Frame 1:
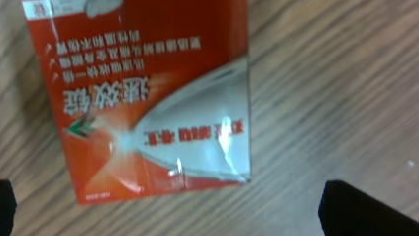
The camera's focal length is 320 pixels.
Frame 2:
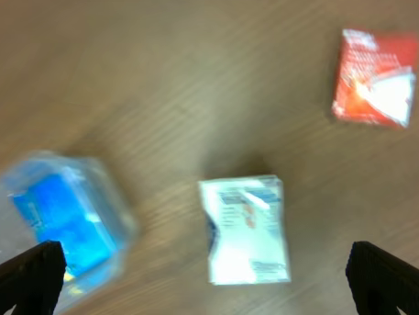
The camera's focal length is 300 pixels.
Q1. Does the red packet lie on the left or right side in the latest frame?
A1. right

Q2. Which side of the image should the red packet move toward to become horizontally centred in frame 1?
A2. right

